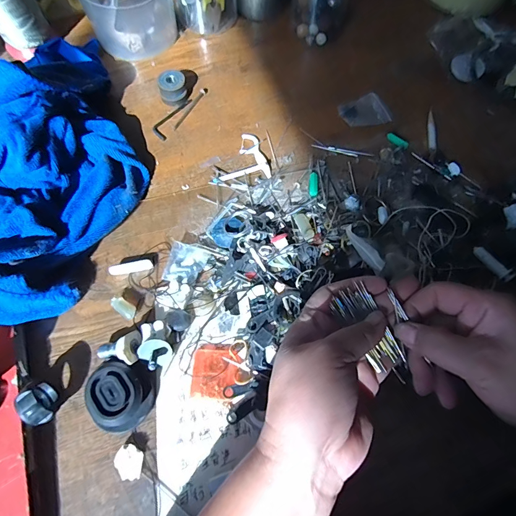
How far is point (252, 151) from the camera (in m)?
0.35
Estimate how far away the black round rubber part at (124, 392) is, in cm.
25.4
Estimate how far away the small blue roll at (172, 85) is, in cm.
37.9
